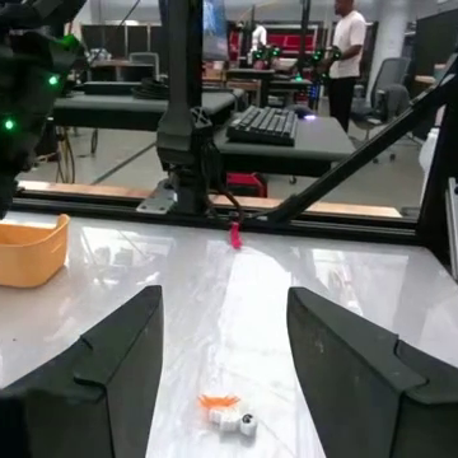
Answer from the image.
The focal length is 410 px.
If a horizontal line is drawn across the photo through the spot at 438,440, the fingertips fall above it.
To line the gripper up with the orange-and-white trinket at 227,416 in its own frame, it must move 17.3 centimetres down.
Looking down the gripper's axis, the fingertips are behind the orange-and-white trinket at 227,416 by 14.0 centimetres.
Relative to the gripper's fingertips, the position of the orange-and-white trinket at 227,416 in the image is lower.
